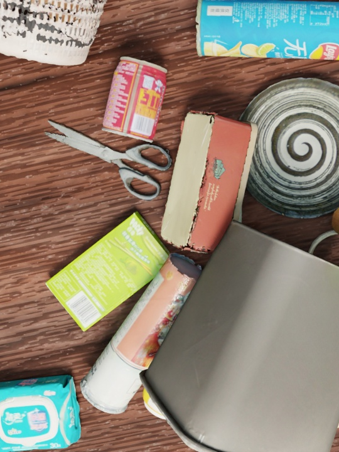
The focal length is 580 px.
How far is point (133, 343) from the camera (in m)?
0.711
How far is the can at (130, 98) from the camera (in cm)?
72.6
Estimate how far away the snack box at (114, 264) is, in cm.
77.1
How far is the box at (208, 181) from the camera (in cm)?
71.2
